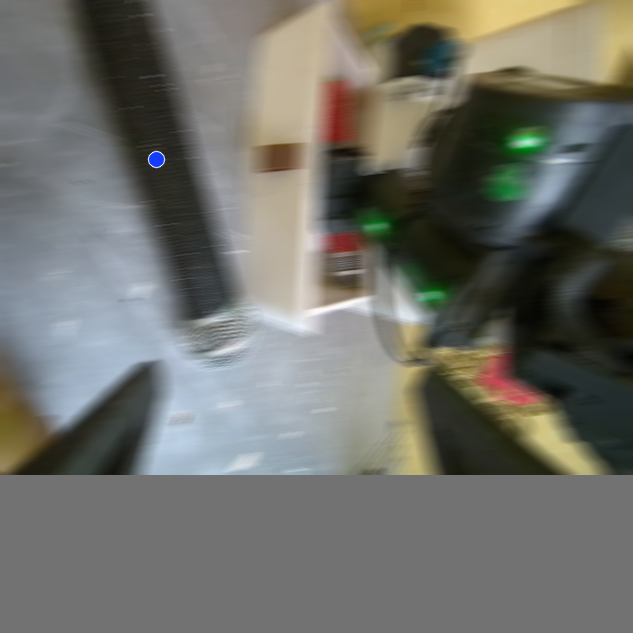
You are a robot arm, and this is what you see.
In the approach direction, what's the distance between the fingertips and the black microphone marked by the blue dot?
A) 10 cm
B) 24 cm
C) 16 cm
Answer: A
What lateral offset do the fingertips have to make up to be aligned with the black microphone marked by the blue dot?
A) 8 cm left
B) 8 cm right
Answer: A
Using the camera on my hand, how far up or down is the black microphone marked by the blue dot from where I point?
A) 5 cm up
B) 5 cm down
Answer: A
